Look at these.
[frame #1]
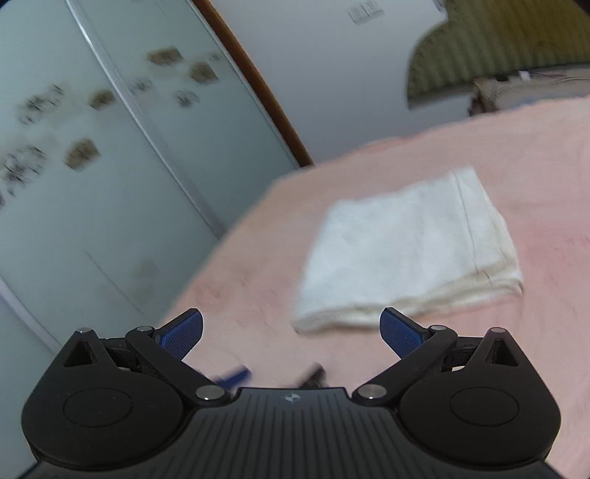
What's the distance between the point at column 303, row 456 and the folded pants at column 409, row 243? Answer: about 0.324 meters
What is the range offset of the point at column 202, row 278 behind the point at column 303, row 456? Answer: about 0.561 meters
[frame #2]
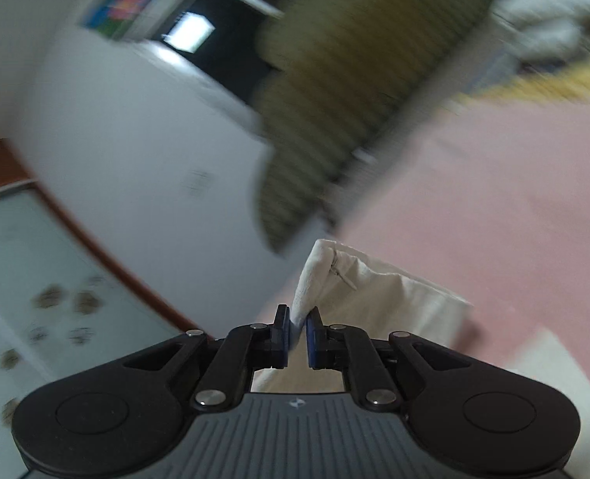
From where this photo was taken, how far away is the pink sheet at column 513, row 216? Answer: about 0.231 meters
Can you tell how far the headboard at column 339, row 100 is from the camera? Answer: about 1.216 meters
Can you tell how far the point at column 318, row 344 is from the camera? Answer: about 0.095 meters
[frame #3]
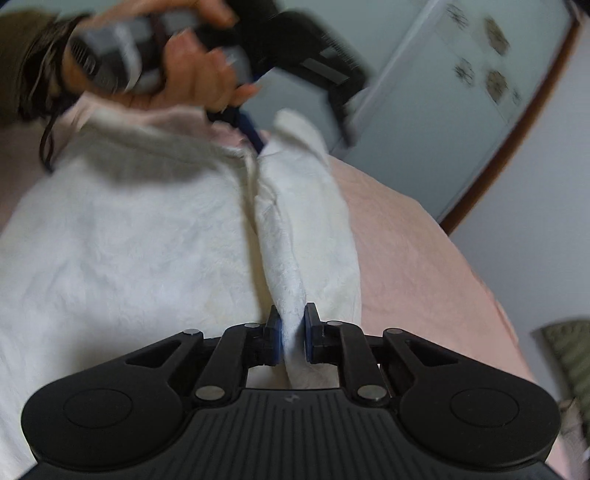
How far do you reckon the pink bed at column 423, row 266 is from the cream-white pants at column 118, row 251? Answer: about 0.351 meters
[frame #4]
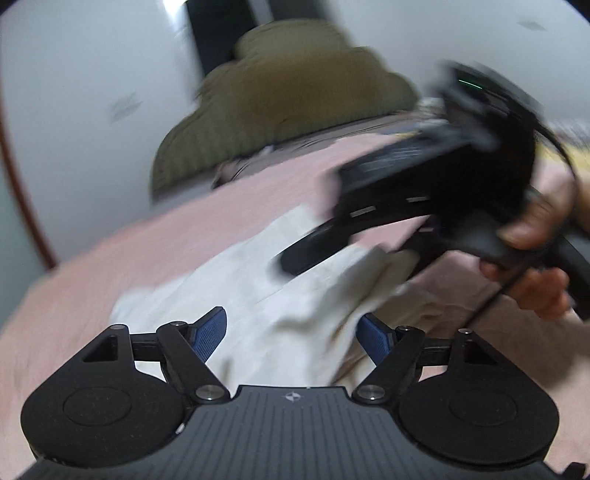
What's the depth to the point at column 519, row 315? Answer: about 0.149 meters
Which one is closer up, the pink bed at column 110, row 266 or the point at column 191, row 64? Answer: the pink bed at column 110, row 266
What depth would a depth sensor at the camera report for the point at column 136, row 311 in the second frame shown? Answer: about 1.506 meters
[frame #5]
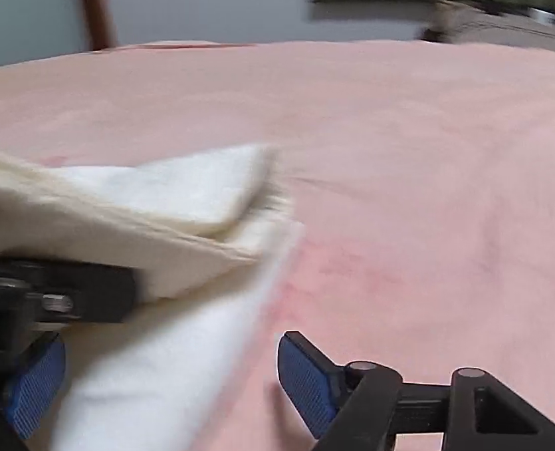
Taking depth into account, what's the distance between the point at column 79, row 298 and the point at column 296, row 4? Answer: about 1.427 meters
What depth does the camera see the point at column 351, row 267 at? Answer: about 0.255 meters
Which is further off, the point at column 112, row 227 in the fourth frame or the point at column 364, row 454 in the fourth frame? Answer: the point at column 112, row 227 in the fourth frame
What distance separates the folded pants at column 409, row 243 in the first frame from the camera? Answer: about 0.325 meters
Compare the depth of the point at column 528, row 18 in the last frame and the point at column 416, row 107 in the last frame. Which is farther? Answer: the point at column 528, row 18 in the last frame
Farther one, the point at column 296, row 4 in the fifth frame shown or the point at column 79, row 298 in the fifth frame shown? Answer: the point at column 296, row 4 in the fifth frame shown
